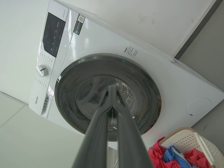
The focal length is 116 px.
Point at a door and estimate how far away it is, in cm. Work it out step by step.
Location: (146, 93)
Edge pixels: (55, 94), (160, 94)
Apparent size = 160 - 55 = 105 px
Actual size ~ 45.6 cm
Depth = focal length * actual size / apparent size = 116 * 45.6 / 105 = 50.4 cm
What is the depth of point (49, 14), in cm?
43.3
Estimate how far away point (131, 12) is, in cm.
88.9
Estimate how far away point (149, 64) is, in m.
0.45
